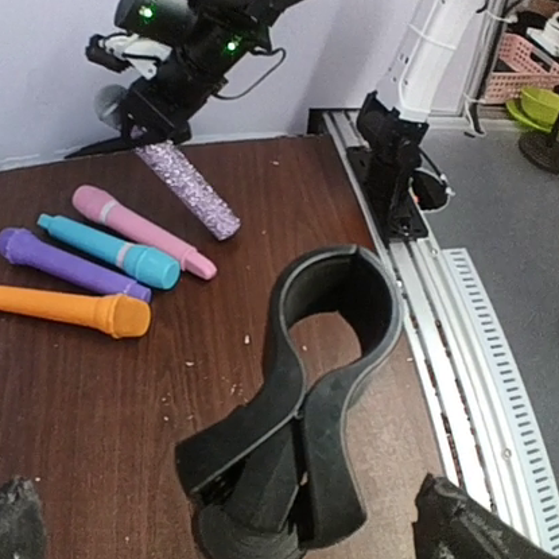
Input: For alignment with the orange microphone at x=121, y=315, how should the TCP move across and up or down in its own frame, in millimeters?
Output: It's 116 mm left and 152 mm down.
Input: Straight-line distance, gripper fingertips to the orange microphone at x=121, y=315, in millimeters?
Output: Looks like 405 mm.
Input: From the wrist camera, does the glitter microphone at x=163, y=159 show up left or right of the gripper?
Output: My answer: left.
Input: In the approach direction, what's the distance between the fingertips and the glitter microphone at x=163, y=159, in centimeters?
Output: 43.9 cm in the pointing direction.
